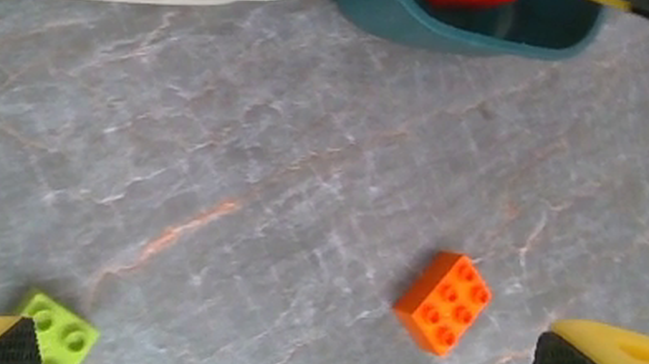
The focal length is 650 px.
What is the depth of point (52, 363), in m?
0.259
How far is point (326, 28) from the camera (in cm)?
35.6
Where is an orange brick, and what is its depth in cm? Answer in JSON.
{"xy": [447, 300], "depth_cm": 35.1}
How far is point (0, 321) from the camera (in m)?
0.087
